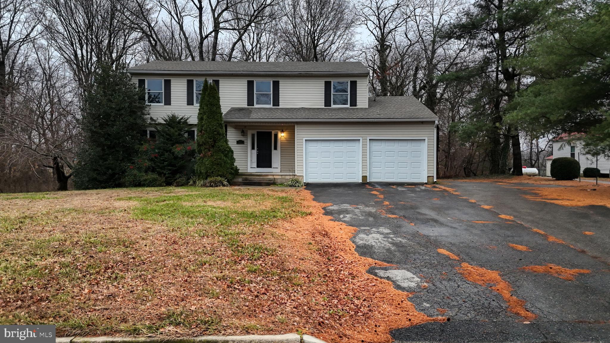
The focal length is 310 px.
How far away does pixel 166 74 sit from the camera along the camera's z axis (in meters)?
15.5

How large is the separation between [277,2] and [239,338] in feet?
87.0

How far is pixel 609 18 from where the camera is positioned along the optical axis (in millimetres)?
7980

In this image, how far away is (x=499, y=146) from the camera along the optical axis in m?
21.6

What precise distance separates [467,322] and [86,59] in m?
24.2

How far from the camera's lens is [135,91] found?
14523 millimetres

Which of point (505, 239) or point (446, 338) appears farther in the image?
point (505, 239)

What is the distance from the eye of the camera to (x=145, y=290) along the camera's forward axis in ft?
11.1

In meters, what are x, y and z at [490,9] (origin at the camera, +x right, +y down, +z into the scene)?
(11.51, -10.04, 19.41)

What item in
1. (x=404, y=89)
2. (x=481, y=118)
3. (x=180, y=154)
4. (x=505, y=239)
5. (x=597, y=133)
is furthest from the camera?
(x=404, y=89)

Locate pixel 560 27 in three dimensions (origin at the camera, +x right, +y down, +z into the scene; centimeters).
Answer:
(761, -429, 934)

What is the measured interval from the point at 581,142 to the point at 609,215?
30.2 feet

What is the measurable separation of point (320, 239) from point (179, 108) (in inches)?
498

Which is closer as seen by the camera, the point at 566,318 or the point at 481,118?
the point at 566,318

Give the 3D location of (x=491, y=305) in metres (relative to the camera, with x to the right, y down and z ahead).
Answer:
(2.05, 1.48, 3.45)

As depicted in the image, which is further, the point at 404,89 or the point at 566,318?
the point at 404,89

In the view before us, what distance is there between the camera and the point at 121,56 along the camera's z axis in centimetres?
2139

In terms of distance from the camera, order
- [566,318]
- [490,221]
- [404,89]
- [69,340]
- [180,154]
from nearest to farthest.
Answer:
[69,340] → [566,318] → [490,221] → [180,154] → [404,89]

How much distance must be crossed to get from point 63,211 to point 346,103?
40.2 ft

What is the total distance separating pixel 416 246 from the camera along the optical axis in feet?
17.9

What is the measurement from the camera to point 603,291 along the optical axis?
374 cm

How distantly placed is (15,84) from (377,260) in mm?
19969

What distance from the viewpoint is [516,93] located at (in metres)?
16.4
